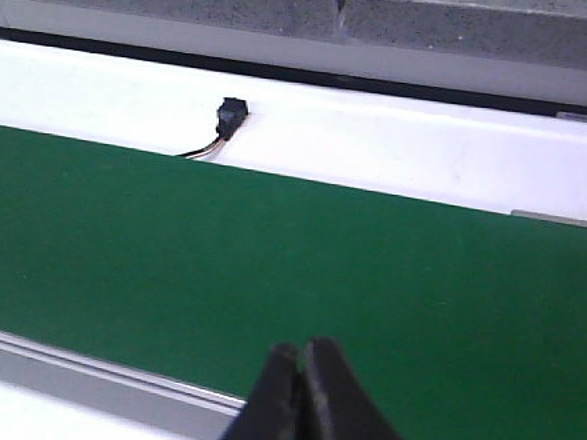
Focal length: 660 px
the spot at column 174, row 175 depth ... 0.422 metres.
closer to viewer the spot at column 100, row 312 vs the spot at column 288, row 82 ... The spot at column 100, row 312.
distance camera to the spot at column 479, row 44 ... 0.493 metres.
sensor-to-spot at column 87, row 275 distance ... 0.375 metres.
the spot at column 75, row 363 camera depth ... 0.348 metres.
